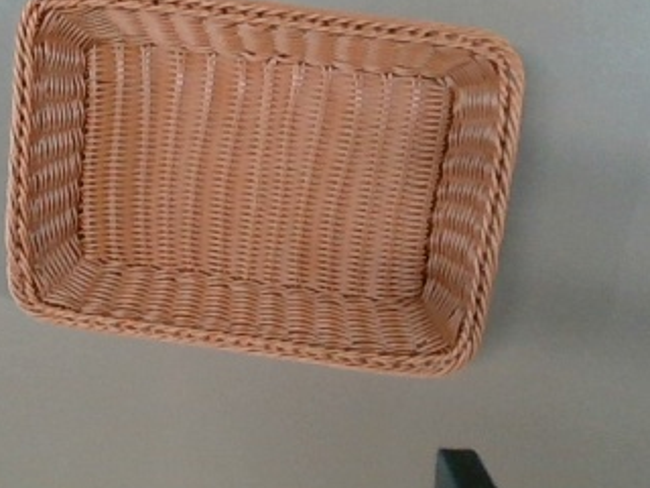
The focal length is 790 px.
What depth would a depth sensor at the camera report for the point at x=447, y=169? [m] Reply in plain English.
=> I'd say 0.596 m.
What's the camera depth reading for the point at x=360, y=62? [m] Reply in plain English.
=> About 0.567 m.
For my depth test, please say which of the point at x=569, y=438 and the point at x=191, y=25 is the farther object. Reply in plain English.
=> The point at x=569, y=438, I'd say.
Is the gap between the camera and the point at x=275, y=446 smaller than 0.5 m?
=> No
